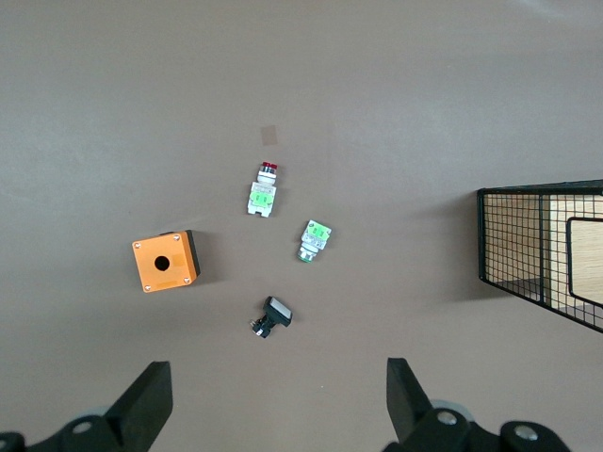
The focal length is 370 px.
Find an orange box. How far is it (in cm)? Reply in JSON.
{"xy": [166, 256], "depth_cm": 52.8}
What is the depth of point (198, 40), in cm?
55.8
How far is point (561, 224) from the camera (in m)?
0.442
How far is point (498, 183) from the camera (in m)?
0.611
